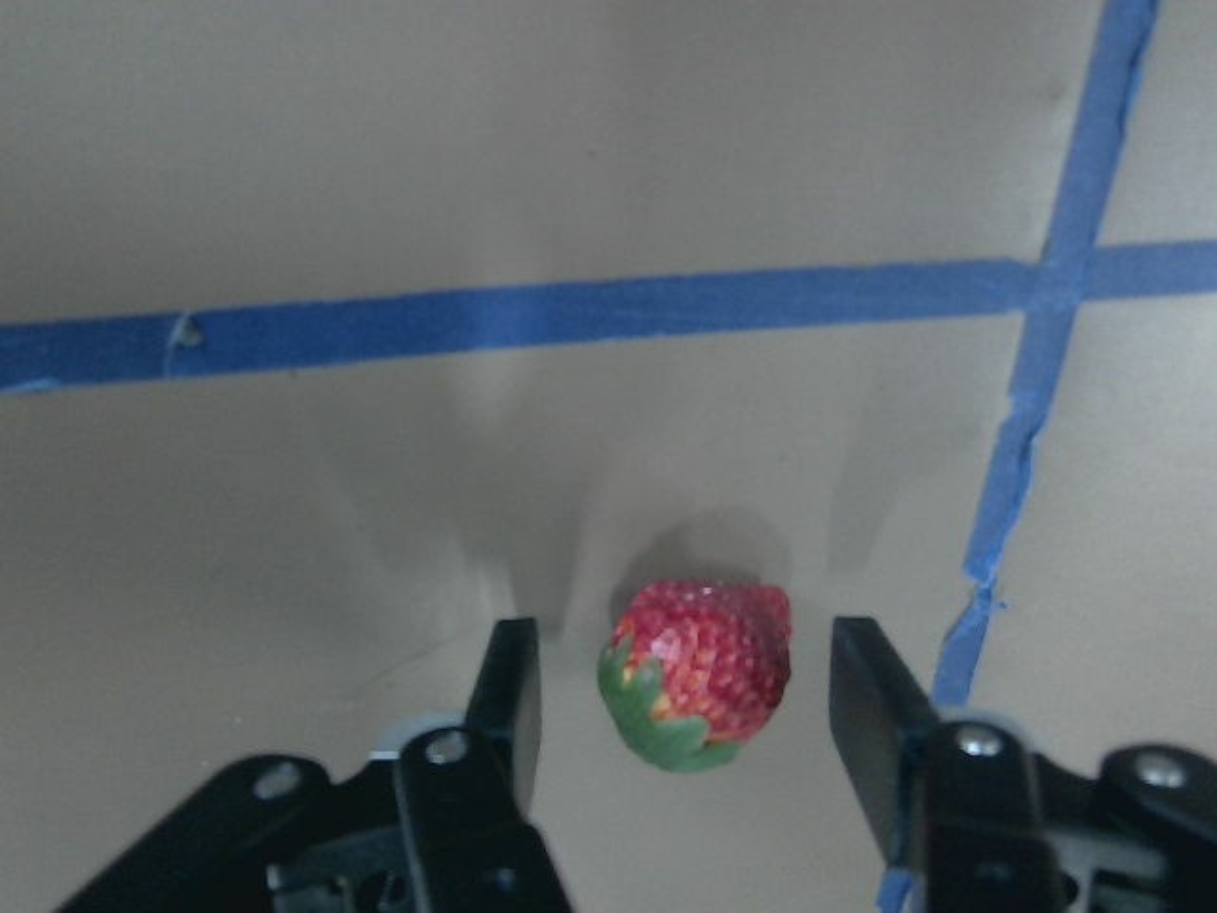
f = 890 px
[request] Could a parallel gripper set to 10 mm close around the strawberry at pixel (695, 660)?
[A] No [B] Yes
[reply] [A]
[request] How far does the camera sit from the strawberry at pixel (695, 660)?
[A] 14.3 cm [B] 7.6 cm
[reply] [A]
